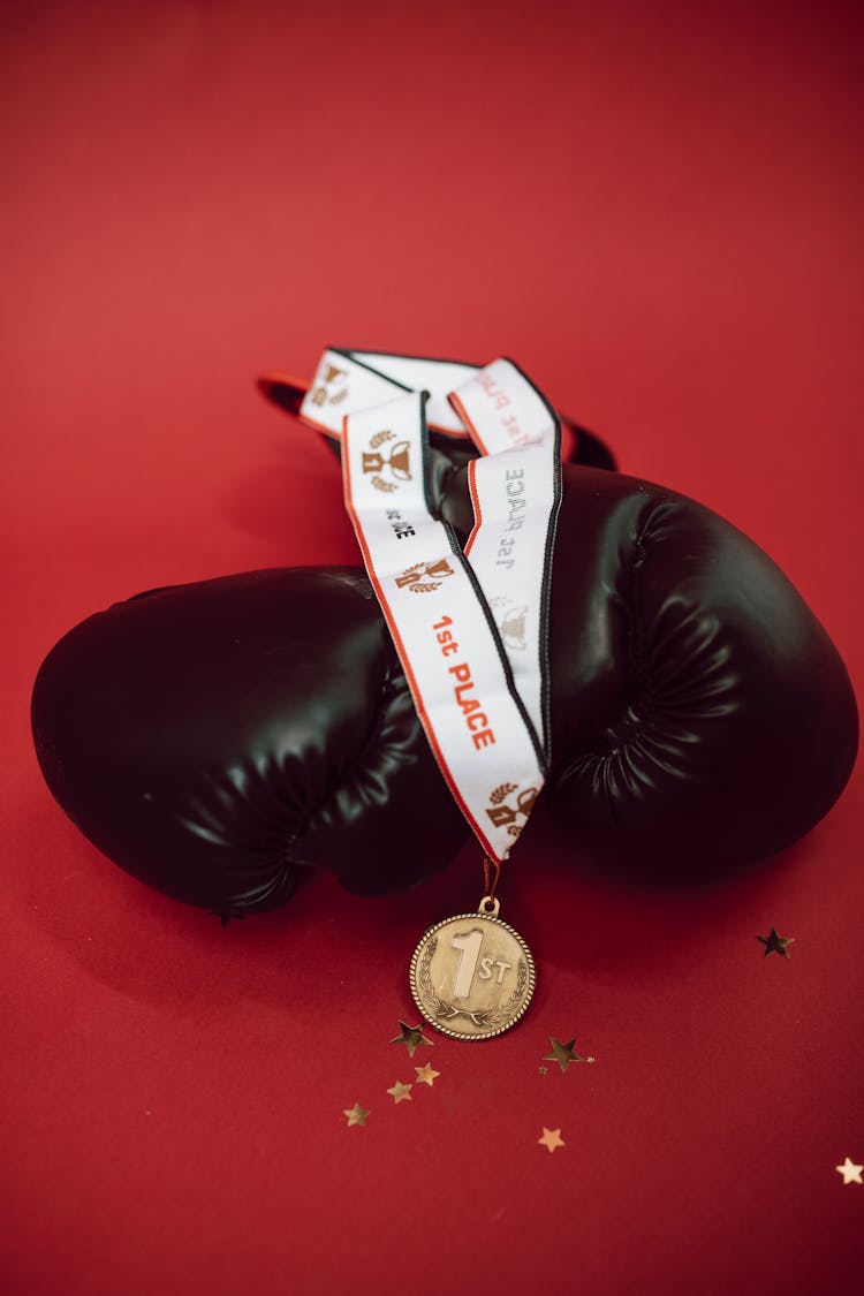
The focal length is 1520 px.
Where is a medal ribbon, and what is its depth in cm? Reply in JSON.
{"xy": [468, 589], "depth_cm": 60.2}
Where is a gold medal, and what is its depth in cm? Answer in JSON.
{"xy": [472, 975], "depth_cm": 59.1}
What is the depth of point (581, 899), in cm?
62.7
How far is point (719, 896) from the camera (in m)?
0.627
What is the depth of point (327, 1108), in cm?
56.2
